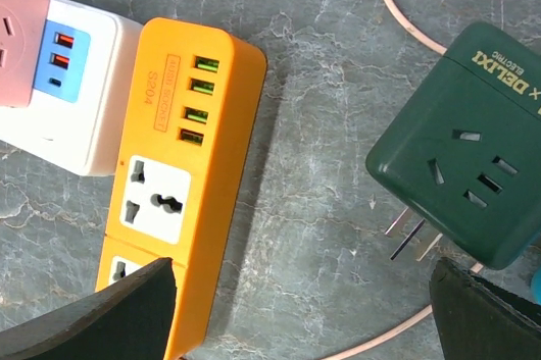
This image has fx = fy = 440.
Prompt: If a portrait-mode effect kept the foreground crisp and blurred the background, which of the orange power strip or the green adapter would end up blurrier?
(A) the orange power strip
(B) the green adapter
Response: A

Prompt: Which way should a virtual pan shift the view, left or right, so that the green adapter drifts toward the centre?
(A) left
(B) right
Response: B

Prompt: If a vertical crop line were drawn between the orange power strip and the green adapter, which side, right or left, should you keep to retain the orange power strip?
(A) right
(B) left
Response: B

